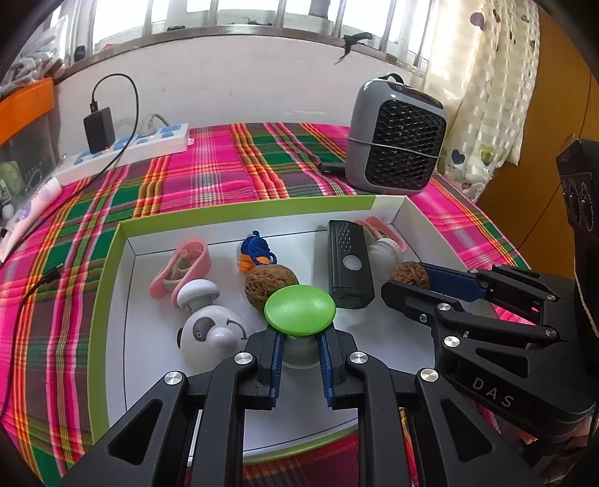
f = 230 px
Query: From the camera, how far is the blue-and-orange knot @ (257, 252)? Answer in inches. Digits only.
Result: 5.9
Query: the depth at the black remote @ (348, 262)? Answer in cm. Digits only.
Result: 14.5
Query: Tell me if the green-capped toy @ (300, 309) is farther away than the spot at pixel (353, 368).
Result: yes
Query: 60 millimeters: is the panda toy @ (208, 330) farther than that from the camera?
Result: yes
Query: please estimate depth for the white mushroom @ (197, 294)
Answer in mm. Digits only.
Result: 116
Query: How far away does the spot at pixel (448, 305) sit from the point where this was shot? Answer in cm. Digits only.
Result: 9.9
